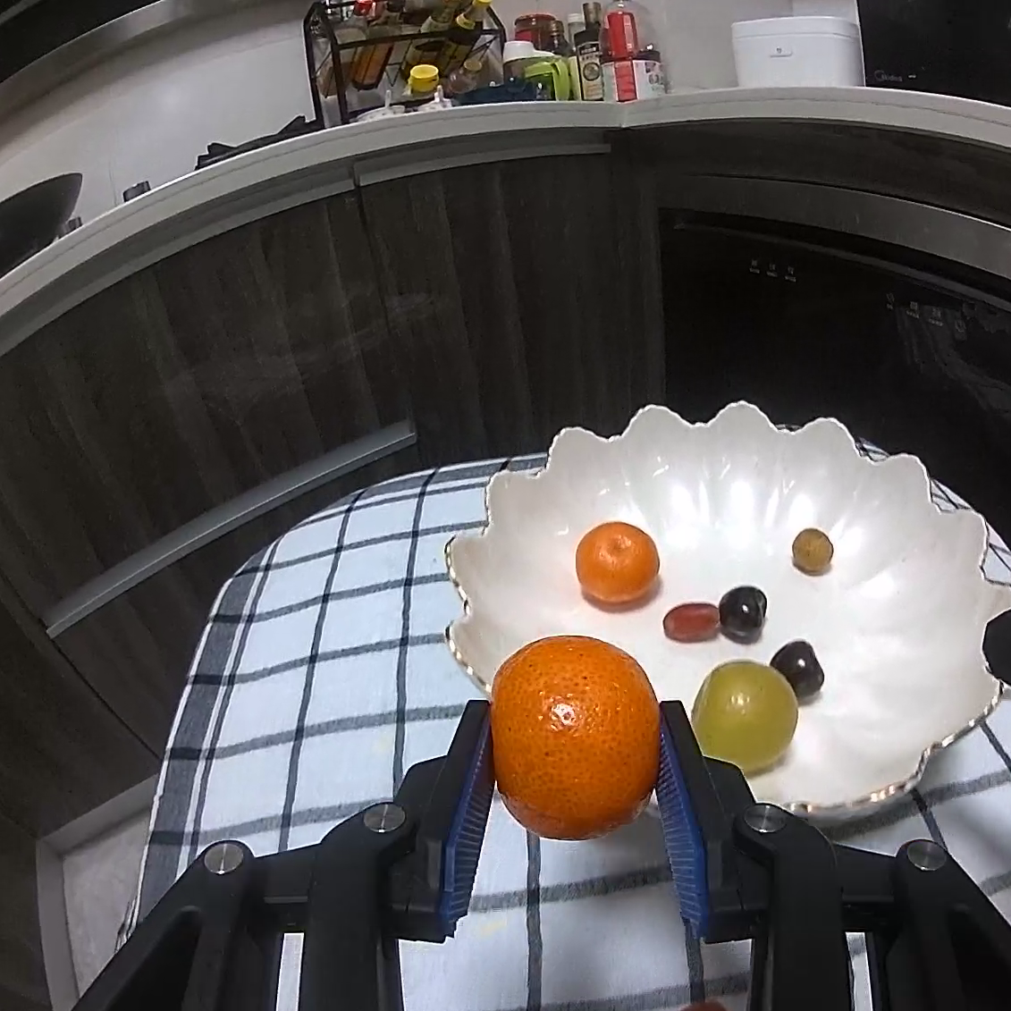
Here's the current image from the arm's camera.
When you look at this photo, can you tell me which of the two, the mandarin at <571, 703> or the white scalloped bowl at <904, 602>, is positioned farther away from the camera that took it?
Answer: white scalloped bowl
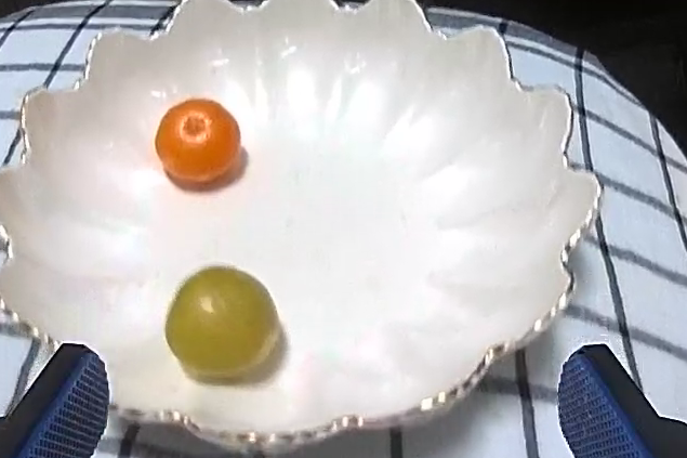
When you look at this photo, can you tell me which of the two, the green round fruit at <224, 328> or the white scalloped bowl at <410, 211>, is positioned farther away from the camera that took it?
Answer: white scalloped bowl
